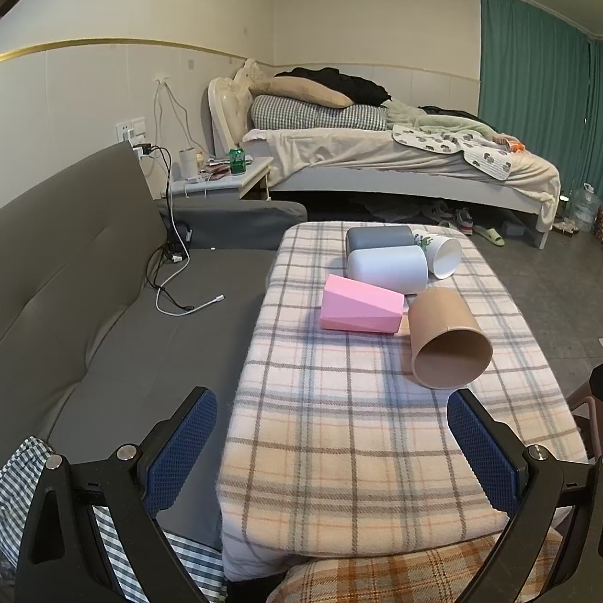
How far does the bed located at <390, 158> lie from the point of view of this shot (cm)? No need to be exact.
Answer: 143 centimetres
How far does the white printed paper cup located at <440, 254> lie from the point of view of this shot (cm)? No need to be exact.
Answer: 44 centimetres
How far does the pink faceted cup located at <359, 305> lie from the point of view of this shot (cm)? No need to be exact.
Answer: 34 centimetres
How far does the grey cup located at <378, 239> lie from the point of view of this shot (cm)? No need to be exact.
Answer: 44 centimetres
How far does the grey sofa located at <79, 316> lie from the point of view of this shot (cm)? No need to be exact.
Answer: 53 centimetres
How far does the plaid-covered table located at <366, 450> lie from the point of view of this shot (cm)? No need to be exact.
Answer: 25 centimetres
